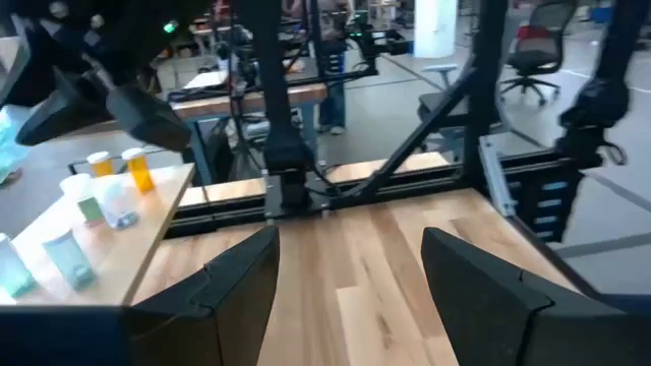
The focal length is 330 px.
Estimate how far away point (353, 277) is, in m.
0.495
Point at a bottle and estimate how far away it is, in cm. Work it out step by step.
Location: (134, 157)
Opposite edges: (130, 148), (150, 189)
Apparent size = sqrt((150 - 130)^2 + (189 - 148)^2) = 46 px
True size ≈ 6.6 cm
Distance from the camera = focal length * true size / apparent size = 330 * 6.6 / 46 = 47.3 cm
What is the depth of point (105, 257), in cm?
36.2
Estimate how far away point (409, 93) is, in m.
3.945
